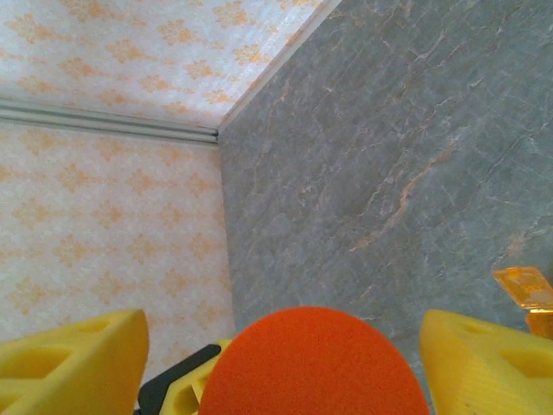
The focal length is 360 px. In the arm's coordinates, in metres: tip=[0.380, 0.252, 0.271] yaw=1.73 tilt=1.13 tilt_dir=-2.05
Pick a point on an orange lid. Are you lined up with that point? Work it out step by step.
Orange lid: pixel (309, 360)
Spot straight below the gripper: (284, 327)
Error right in the image ≈ 0.009 m
Error up in the image ≈ -0.007 m
Image right, in the arm's axes = (cos(yaw), sin(yaw)) = (cos(1.73), sin(1.73)) = (-0.159, 0.987)
Image up, in the arm's axes = (-sin(yaw), cos(yaw)) = (-0.987, -0.159)
Move = error right * image right + error up * image up = 0.009 * (-0.159, 0.987) + (-0.007) * (-0.987, -0.159) = (0.005, 0.010) m
New position = tip + move = (0.380, 0.252) + (0.005, 0.010) = (0.385, 0.262) m
Distance to move = sqrt(0.005^2 + 0.010^2) = 0.011 m
Lined up (within 0.02 m)? 0.011 < 0.02, so yes
